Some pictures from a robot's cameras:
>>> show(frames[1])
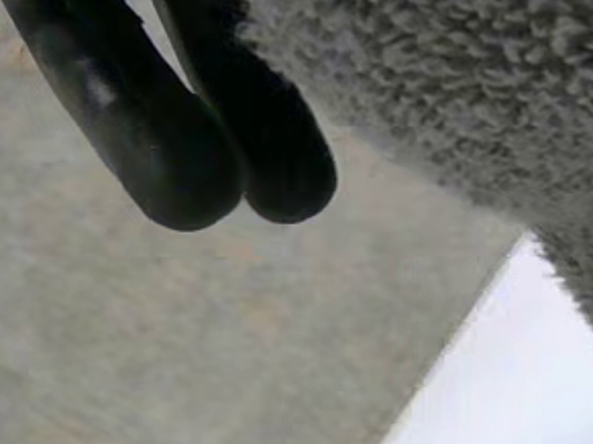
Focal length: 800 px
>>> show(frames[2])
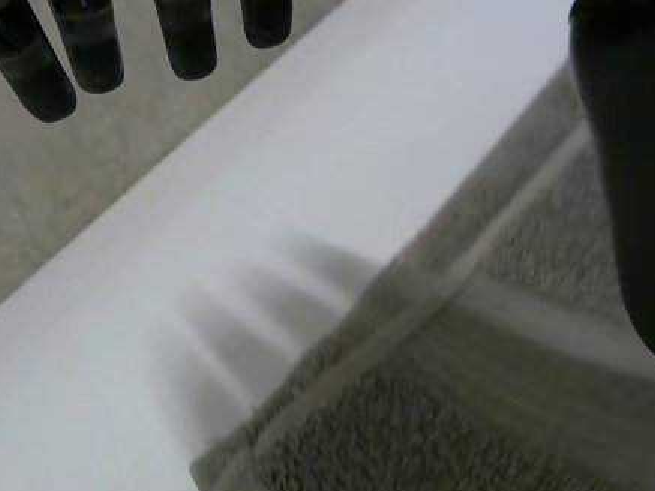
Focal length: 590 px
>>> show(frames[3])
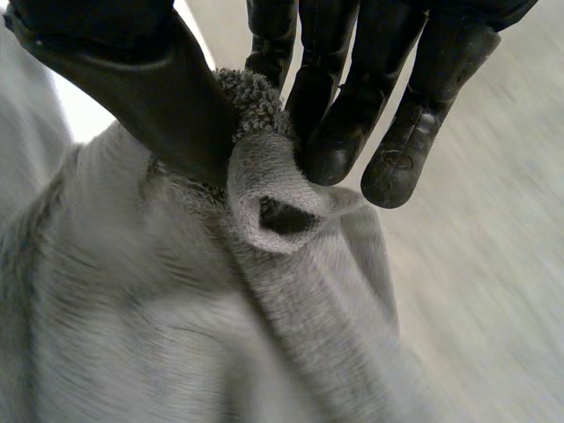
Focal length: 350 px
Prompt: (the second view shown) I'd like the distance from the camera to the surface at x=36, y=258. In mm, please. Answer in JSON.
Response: {"answer_mm": 537}

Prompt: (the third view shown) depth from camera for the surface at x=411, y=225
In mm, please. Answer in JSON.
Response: {"answer_mm": 598}

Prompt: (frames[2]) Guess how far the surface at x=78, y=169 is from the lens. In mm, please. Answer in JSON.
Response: {"answer_mm": 540}

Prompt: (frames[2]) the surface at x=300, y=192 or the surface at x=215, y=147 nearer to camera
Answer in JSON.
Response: {"answer": "surface at x=300, y=192"}

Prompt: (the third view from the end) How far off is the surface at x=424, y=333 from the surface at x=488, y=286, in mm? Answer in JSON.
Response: {"answer_mm": 70}

